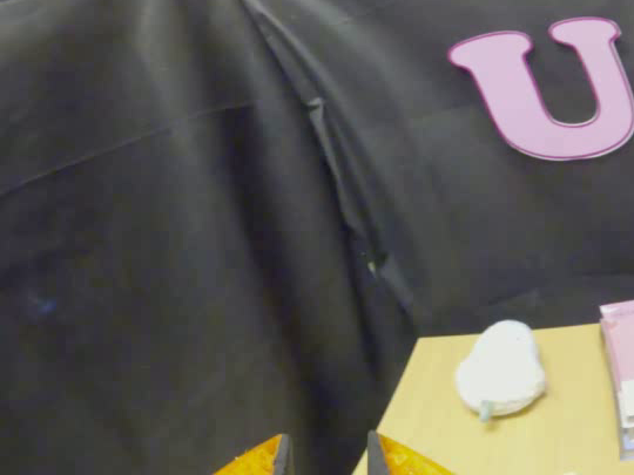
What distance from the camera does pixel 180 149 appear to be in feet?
1.670

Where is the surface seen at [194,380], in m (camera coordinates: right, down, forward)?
(-0.164, 0.210, 0.454)

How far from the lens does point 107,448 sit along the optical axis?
0.340 meters

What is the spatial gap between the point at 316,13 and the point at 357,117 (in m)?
0.283

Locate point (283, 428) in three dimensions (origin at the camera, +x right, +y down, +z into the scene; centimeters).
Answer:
(-5.7, 34.8, 54.3)

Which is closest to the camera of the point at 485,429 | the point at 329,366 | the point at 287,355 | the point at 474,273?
the point at 485,429

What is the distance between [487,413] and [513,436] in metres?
0.063

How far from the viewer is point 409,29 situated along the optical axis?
0.628 m

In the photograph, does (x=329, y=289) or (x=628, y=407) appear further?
(x=329, y=289)

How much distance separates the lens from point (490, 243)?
2.491ft

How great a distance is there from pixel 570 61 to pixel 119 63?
2.407 ft

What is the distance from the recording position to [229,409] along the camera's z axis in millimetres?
482

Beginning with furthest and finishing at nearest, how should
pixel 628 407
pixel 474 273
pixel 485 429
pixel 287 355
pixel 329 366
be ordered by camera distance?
1. pixel 474 273
2. pixel 329 366
3. pixel 287 355
4. pixel 485 429
5. pixel 628 407

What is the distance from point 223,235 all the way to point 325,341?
1.002 feet

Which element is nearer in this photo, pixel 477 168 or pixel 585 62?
pixel 585 62

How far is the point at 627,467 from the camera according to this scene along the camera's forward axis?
0.909 feet

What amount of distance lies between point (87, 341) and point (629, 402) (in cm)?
64.4

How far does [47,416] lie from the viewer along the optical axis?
30.3cm

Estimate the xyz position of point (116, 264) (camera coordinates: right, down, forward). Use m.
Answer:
(-0.240, 0.029, 0.418)

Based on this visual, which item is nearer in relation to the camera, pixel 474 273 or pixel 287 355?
pixel 287 355

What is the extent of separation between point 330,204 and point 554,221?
459 millimetres

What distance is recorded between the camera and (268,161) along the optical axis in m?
0.652

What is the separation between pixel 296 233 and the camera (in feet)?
2.210
